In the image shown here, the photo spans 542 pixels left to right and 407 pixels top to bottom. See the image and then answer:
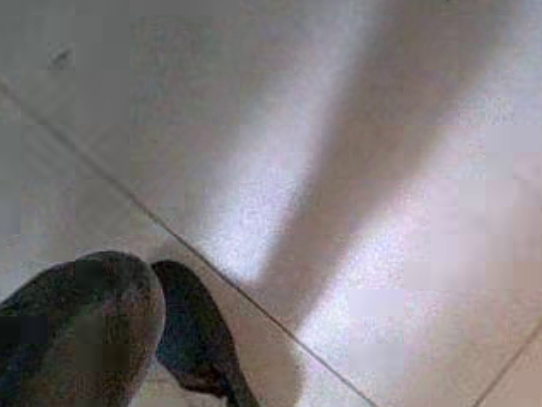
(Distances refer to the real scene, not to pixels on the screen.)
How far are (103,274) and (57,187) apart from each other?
0.593 meters

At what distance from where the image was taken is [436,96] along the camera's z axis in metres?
0.612

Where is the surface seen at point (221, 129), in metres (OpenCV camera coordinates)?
(-0.043, -0.067, 0.636)

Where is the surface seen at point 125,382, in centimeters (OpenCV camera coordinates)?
(-1.9, 2.4, 9.7)

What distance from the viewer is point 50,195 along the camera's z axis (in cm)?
66.0

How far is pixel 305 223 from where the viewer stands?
0.628 meters

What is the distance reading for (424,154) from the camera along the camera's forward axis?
2.016ft

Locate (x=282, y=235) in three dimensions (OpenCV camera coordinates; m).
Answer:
(0.013, 0.029, 0.633)

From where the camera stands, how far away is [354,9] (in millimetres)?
618

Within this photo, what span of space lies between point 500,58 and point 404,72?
0.088 metres

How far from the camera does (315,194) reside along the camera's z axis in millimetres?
626

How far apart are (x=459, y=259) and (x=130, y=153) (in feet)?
1.028

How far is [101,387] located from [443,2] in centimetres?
58.1

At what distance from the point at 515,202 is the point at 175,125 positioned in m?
0.315

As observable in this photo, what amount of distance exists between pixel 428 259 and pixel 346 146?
126mm

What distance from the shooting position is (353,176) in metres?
0.620

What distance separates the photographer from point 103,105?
0.649 m

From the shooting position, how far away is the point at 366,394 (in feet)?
2.056
